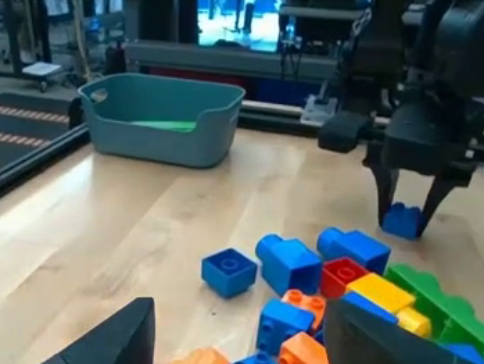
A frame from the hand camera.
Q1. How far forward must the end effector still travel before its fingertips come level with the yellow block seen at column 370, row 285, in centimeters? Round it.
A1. 19 centimeters.

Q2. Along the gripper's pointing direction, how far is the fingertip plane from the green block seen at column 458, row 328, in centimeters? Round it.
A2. 16 centimeters.

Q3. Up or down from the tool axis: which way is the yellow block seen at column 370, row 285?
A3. Down.

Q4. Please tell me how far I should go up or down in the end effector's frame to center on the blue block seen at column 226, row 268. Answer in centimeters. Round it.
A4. Down 8 centimeters.

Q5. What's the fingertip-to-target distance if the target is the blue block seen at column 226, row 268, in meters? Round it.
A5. 0.23 meters.

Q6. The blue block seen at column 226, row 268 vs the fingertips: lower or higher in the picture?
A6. Higher.

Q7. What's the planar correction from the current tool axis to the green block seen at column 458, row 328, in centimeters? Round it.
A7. Right 16 centimeters; down 9 centimeters.

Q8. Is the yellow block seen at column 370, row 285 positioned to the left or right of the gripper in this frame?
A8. Right.

